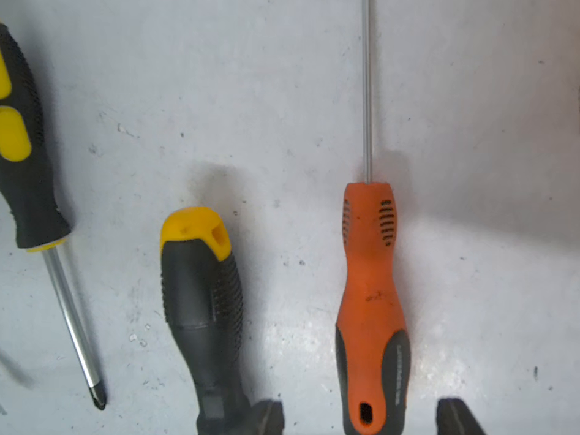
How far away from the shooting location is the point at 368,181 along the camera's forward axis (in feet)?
0.46

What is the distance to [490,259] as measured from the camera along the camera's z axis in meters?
0.13

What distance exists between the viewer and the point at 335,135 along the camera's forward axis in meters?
0.14

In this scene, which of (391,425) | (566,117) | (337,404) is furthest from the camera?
(337,404)

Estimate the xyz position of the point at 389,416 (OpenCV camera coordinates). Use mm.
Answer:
(33, 60, 134)

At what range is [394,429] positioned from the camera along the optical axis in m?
0.14

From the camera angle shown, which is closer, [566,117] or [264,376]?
[566,117]

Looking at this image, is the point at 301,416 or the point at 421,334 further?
the point at 301,416

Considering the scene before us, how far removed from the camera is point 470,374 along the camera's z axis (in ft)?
0.47

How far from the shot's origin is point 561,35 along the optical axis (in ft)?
0.36

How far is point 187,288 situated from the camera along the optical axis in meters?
0.15

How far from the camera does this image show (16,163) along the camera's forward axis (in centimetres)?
17.6

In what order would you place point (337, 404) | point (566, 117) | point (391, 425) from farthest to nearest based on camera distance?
point (337, 404)
point (391, 425)
point (566, 117)

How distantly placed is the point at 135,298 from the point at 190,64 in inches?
3.75

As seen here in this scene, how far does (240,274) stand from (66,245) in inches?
3.24

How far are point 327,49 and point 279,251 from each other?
0.235 feet

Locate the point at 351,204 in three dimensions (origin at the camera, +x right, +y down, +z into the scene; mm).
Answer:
(21, -4, 134)

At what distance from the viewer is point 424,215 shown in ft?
0.45

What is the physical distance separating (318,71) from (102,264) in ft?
0.40

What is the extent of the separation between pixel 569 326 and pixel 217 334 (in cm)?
12.1

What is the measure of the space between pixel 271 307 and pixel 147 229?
0.194 feet

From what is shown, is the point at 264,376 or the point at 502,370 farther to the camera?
the point at 264,376

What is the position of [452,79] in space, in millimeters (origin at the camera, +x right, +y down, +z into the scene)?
(53, -42, 125)
